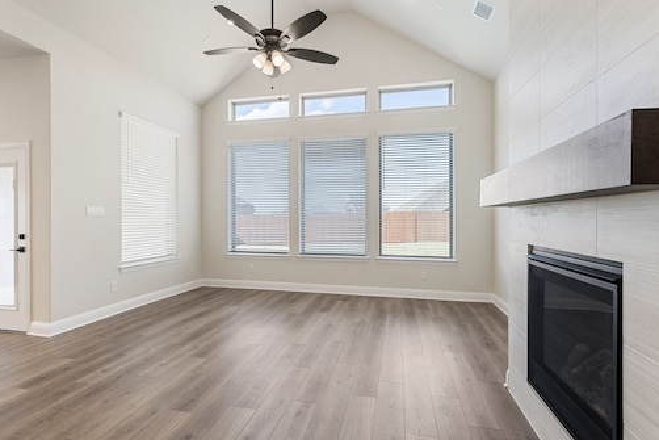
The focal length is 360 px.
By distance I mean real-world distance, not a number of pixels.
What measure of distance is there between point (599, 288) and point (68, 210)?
16.5ft

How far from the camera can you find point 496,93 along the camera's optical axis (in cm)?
551

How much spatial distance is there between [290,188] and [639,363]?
18.6ft

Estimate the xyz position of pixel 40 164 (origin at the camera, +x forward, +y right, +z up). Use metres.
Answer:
(3.98, -3.30, 0.63)

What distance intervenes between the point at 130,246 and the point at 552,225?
5237 millimetres

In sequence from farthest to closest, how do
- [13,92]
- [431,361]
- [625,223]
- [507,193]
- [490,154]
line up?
1. [490,154]
2. [13,92]
3. [431,361]
4. [507,193]
5. [625,223]

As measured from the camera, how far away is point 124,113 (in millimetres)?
5030

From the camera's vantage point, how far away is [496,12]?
12.9ft

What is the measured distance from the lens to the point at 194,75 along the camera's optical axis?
6.00 m

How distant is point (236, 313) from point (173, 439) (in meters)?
2.88

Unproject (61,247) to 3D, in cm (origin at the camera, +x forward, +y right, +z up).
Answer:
(407, -313, -32)

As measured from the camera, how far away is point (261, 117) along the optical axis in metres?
6.69

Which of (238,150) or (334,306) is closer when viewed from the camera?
(334,306)

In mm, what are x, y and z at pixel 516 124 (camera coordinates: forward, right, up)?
(2568, 1289, 663)

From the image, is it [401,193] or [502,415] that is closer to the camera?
[502,415]

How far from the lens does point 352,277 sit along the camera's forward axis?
246 inches

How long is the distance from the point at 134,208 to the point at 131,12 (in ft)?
8.49

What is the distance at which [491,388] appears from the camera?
2.80 metres

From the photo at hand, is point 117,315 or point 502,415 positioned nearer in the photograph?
point 502,415

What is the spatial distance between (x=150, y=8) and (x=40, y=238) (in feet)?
10.1

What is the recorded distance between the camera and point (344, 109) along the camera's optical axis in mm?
6364

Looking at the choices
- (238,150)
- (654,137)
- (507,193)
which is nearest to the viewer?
(654,137)

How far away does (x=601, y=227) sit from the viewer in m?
1.51
